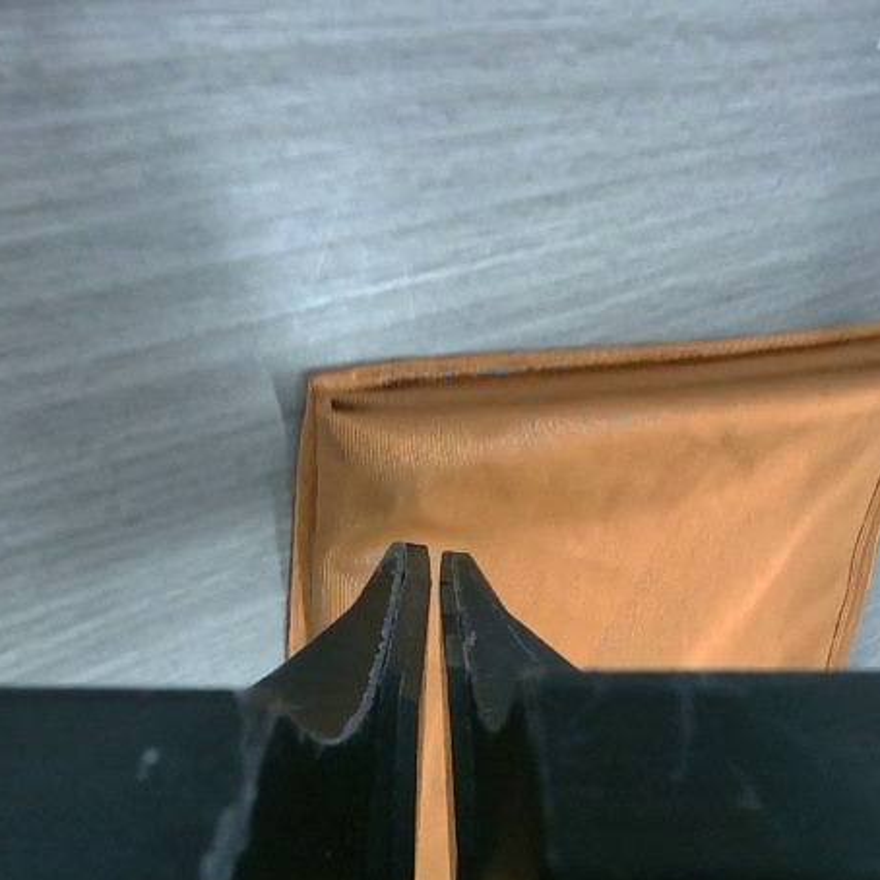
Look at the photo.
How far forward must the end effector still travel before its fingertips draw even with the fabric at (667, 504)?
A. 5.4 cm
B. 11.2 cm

A

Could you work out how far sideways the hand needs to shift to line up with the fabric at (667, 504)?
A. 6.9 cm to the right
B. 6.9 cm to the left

A

